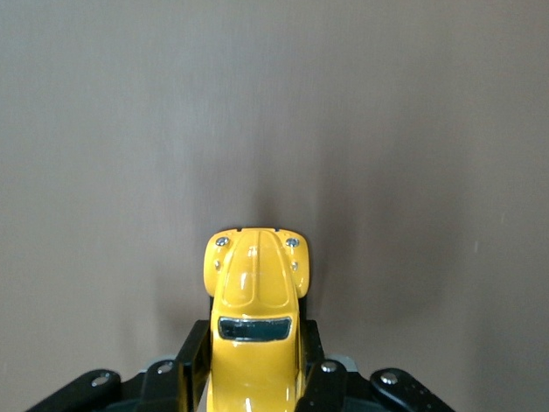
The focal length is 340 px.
how far the car at pixel [255, 285] from the point at [62, 297]
Measure in millimetres. Just the number.
103
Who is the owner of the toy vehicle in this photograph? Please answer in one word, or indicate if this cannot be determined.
Unknown
Depth reading at the point at [301, 38]? Measure in millimetres. Just the number.
160
Distance of the point at [156, 182] relative to the point at [495, 195]? Measure in millimetres. Just the number.
166
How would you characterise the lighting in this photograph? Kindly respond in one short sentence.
The lighting is soft and somewhat dim.
Which one's further back, the car at pixel [255, 285] or the point at [495, 195]?
point at [495, 195]
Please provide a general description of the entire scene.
A yellow toy car is positioned at the bottom of the view, between the black jaws of a gripper. The background is a plain, smooth grey surface with soft, dark shadows or reflections on it.
